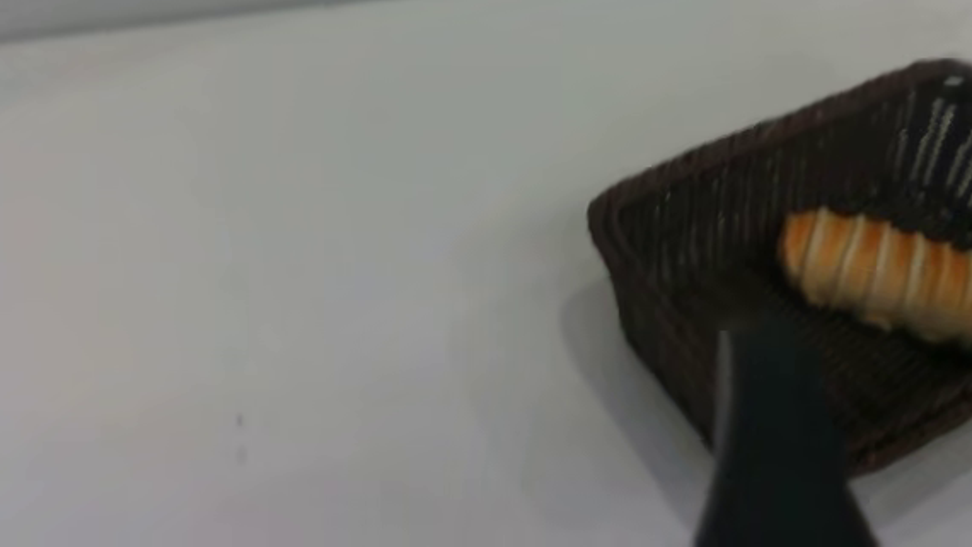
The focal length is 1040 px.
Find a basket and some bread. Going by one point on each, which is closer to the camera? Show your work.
Basket: at (653, 328), depth ≈ 54.4 cm
Bread: at (909, 280), depth ≈ 60.3 cm
Comparison: 54.4 < 60.3
Closer to the camera: basket
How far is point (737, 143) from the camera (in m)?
0.61
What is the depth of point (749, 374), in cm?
11.1
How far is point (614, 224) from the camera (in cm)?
57.2
